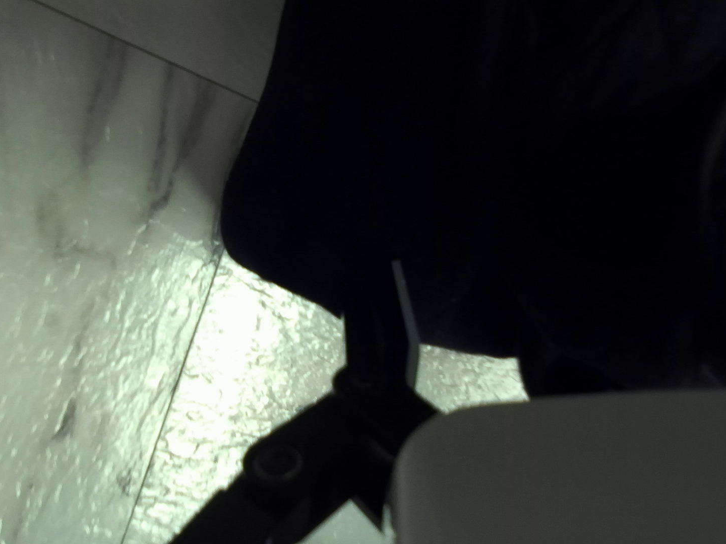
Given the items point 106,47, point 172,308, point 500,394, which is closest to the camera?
point 106,47

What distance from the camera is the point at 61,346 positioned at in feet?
0.493

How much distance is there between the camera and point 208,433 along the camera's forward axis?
0.183m

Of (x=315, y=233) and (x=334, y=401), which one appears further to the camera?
(x=315, y=233)

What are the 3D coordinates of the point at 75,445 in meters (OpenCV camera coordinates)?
(-0.088, 0.053, 0.160)

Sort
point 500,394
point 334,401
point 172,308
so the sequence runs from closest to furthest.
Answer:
point 334,401 < point 172,308 < point 500,394

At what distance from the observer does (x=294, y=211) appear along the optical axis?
0.520 feet

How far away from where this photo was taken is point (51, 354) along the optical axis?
14.9 cm

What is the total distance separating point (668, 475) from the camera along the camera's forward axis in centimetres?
6.8

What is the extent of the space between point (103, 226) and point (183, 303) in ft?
0.110

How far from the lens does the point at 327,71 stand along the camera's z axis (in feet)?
0.505

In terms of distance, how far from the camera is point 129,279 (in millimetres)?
155

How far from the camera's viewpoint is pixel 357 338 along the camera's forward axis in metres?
0.122

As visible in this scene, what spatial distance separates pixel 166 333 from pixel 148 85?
7.3cm

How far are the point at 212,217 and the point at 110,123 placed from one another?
1.51 inches

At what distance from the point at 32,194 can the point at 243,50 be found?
70 mm

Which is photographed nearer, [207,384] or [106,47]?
[106,47]

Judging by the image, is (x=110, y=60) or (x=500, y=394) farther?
(x=500, y=394)

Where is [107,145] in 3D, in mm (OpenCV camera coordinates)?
(-69, -34, 143)

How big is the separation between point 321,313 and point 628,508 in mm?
138

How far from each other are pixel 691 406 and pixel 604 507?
25 millimetres

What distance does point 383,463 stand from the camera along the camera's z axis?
3.95 inches

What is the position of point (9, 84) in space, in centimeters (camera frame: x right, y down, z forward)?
(-8.6, -4.6, 12.8)
